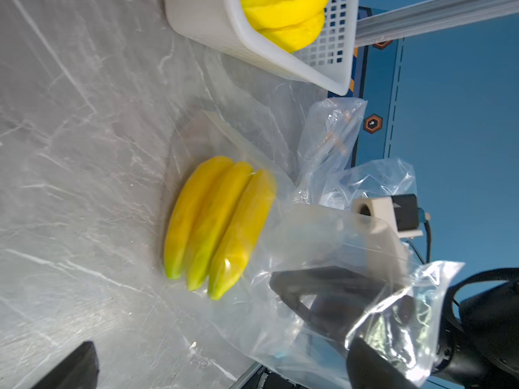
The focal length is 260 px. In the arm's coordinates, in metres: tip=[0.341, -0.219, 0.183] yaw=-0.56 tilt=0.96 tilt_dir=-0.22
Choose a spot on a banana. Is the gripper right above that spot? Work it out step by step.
Banana: pixel (215, 225)
Where the gripper would land: (44, 253)
Gap right in the image ≈ 0.124 m
Gap up in the image ≈ 0.005 m
Image right, in the arm's axes = (cos(yaw), sin(yaw)) = (cos(-0.56), sin(-0.56)) = (0.847, -0.531)
Image up, in the arm's axes = (-sin(yaw), cos(yaw)) = (0.531, 0.847)
Move = gap right × image right + gap up × image up = 0.124 × (0.847, -0.531) + 0.005 × (0.531, 0.847) = (0.108, -0.062) m
Goal = tip + move = (0.341, -0.219) + (0.108, -0.062) = (0.449, -0.281) m
Length of the move = √(0.108² + (-0.062)²) = 0.125 m
Lined up (within 0.02 m)? 0.125 ≥ 0.02, so no
